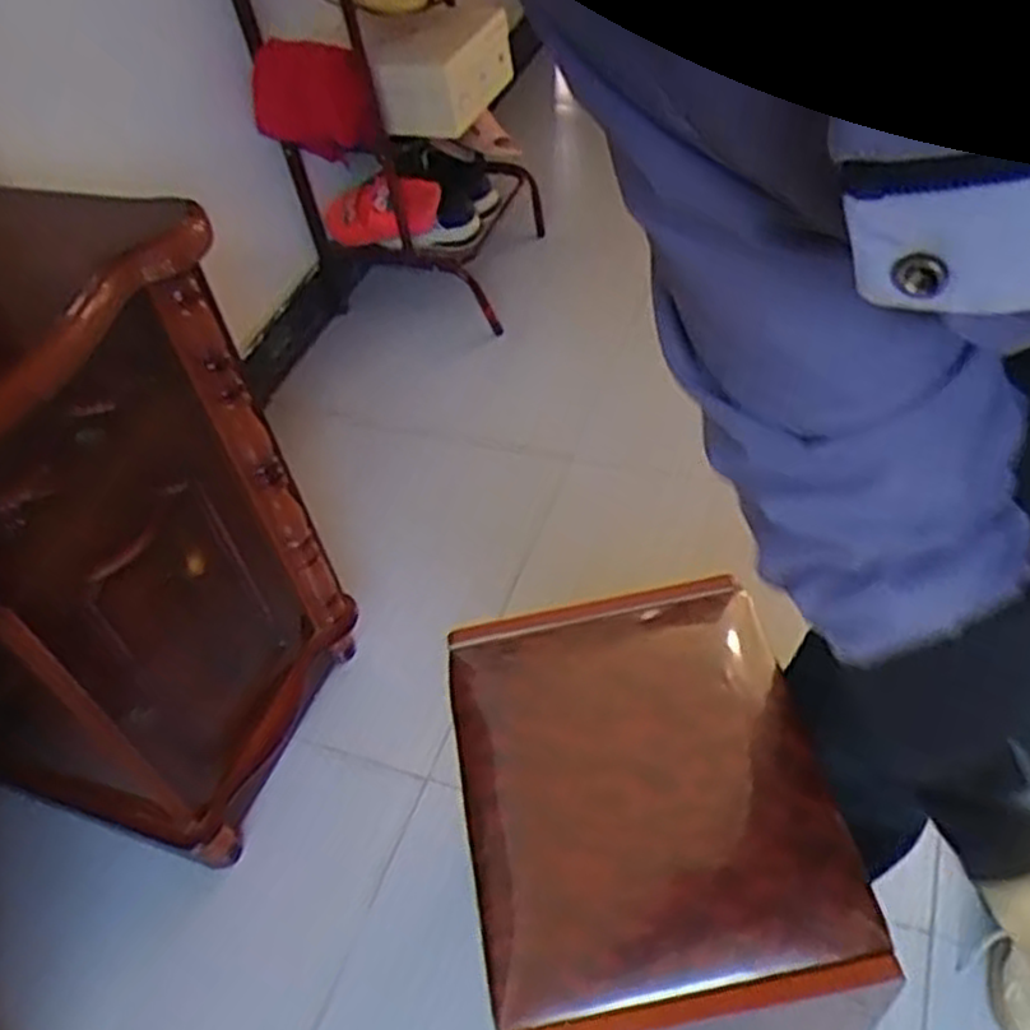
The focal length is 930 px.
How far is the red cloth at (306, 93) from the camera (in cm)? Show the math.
Edge pixels: (252, 101), (373, 101)
True size ≈ 19.8 cm
Size in pixels = 373 - 252 = 121 px
Depth = focal length · true size / size in pixels = 930 · 19.8 / 121 = 152.2 cm
